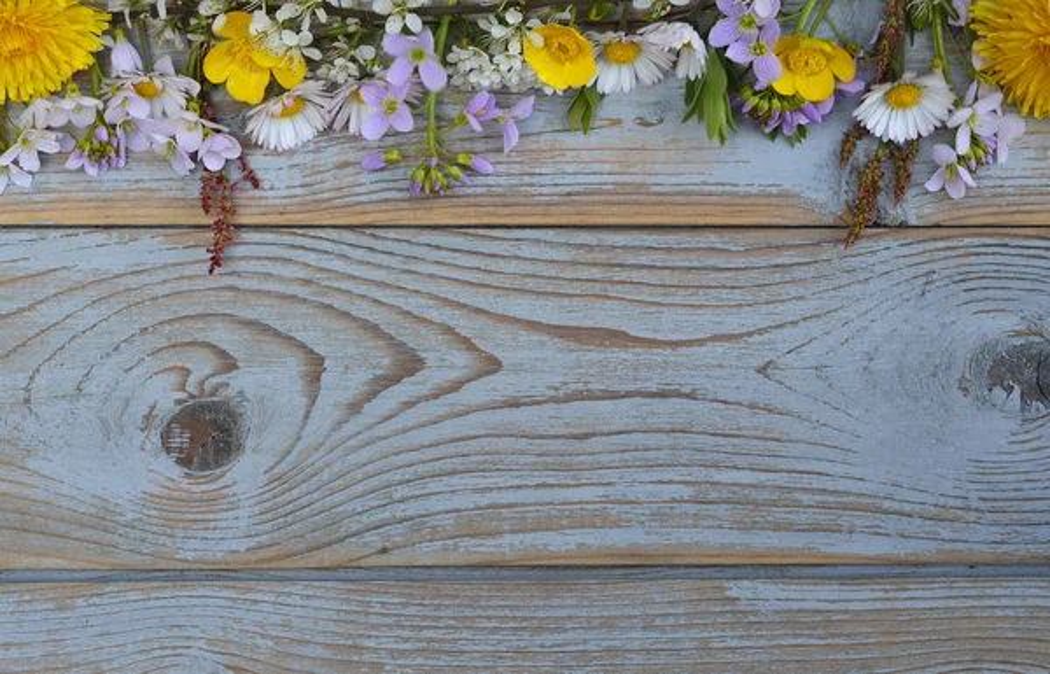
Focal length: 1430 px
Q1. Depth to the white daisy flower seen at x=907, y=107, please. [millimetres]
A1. 341 mm

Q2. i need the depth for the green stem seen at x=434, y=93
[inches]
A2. 13.4 in

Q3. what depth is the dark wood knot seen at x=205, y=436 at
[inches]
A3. 13.9 in

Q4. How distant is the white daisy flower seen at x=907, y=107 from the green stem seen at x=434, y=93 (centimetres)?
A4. 11.3 cm

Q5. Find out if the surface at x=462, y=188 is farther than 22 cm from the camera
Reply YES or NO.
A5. YES

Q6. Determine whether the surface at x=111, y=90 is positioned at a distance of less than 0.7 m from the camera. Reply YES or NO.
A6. YES

